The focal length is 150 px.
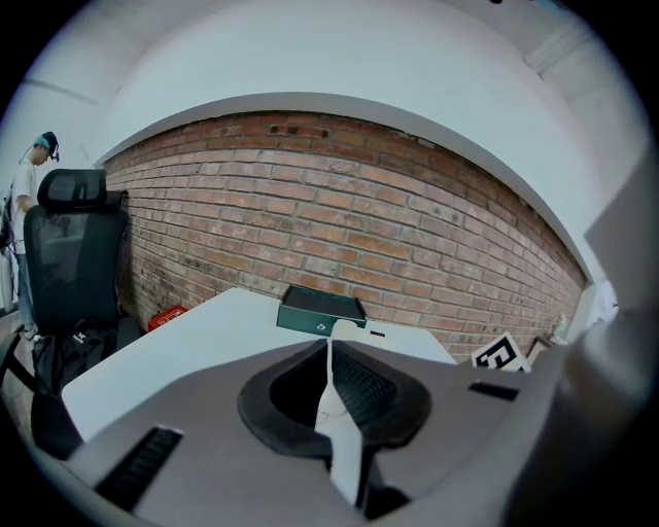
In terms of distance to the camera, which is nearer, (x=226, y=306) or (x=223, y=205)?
(x=226, y=306)

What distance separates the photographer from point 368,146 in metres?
0.458

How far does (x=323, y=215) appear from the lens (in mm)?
510

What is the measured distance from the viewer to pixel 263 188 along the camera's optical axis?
0.507m

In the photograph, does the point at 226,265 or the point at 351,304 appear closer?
the point at 351,304

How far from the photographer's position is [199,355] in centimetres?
23.4

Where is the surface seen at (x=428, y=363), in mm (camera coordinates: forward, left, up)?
(66, -53, -54)

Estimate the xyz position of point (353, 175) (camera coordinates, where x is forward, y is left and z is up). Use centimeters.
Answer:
(48.1, -8.2, 29.9)

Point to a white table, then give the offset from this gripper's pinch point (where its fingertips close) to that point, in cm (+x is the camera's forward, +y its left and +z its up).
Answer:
(196,335), offset (17.1, 32.2, -11.5)

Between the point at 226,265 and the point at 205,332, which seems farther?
the point at 226,265

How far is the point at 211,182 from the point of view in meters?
0.512

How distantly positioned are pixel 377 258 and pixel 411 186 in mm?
283

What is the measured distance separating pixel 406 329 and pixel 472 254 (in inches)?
15.93

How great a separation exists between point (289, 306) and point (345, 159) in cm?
50.6

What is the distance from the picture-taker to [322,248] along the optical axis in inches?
20.83

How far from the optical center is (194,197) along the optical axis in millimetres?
527

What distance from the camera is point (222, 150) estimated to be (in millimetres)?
486

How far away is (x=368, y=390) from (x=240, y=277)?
62.6 cm
